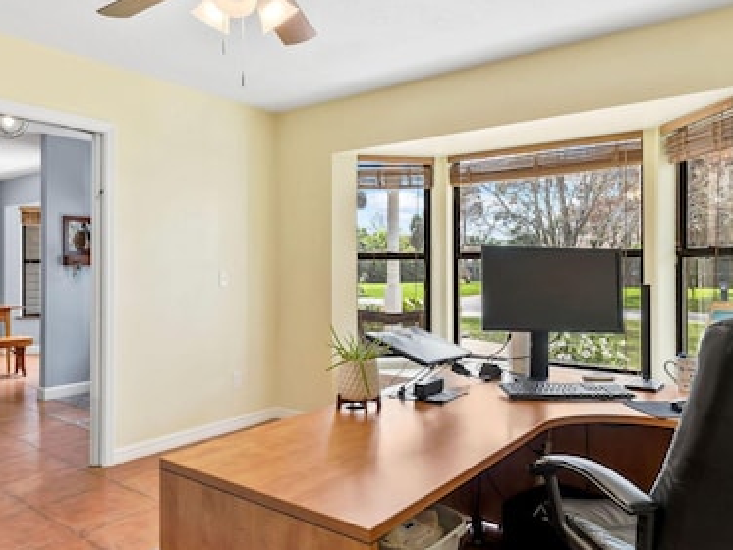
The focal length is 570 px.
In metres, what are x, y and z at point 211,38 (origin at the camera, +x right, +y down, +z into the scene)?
(-0.86, -1.30, 2.99)

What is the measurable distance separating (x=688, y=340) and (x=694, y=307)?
0.20 metres

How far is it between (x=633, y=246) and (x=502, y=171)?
0.97 metres

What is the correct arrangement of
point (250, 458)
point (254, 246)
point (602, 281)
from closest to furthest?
1. point (250, 458)
2. point (602, 281)
3. point (254, 246)

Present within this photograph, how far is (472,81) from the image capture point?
142 inches

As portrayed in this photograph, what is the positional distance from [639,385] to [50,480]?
3180 millimetres

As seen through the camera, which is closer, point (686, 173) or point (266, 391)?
point (686, 173)

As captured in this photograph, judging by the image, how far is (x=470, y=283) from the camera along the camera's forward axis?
4369mm

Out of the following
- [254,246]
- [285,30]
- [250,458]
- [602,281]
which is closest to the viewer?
[250,458]

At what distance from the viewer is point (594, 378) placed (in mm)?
2747

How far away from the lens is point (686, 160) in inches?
136

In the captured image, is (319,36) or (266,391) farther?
(266,391)

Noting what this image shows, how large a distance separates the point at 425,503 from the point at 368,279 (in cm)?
320

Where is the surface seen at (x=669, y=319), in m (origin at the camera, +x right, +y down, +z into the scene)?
(1.73, 0.25, 3.58)

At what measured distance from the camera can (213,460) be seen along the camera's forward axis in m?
1.49

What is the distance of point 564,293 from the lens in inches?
104

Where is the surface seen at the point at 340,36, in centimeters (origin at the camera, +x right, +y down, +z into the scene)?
(-15, -129, 302)

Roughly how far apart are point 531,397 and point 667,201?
1884 millimetres

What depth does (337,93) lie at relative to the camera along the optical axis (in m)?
4.07

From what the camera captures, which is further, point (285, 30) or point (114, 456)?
point (114, 456)

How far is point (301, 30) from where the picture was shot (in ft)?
7.26

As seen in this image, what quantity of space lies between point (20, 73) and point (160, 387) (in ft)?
7.02

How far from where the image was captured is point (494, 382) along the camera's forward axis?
105 inches
